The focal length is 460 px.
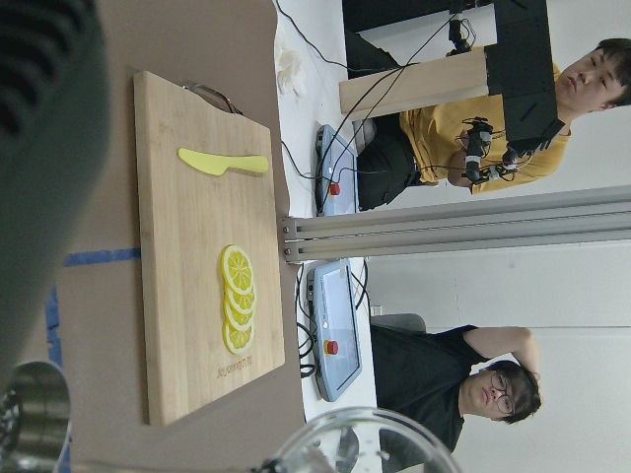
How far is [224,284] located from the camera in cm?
50.7

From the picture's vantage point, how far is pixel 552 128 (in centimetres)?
109.4

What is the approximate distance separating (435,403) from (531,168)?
866 millimetres

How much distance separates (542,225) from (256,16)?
0.490 meters

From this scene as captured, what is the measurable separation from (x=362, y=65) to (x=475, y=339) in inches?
39.45

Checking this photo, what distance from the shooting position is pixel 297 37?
41.66 inches

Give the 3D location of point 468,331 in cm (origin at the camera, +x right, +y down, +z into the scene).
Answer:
(53.2, 33.8, 159.3)

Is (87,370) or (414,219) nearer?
(87,370)

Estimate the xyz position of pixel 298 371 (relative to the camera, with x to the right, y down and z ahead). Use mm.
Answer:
(-28, 206, 690)

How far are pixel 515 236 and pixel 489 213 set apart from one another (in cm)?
4.1

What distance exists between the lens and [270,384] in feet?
2.026

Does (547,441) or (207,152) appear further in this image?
(547,441)

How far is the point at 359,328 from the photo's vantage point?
1.247 m

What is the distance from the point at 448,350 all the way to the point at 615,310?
3.676 ft

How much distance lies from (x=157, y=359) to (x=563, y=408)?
7.927 ft

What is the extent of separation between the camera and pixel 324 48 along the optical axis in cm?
122.2

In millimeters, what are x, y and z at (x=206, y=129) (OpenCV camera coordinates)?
(-121, -116, 503)

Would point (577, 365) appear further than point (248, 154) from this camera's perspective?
Yes

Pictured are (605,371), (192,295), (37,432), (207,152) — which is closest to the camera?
(37,432)

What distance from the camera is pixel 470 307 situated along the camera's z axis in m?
2.427

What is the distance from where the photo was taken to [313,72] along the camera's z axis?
1.126m

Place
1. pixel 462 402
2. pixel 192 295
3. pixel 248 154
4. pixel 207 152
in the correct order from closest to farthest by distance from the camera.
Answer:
1. pixel 192 295
2. pixel 207 152
3. pixel 248 154
4. pixel 462 402

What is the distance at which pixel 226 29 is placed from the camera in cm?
59.2
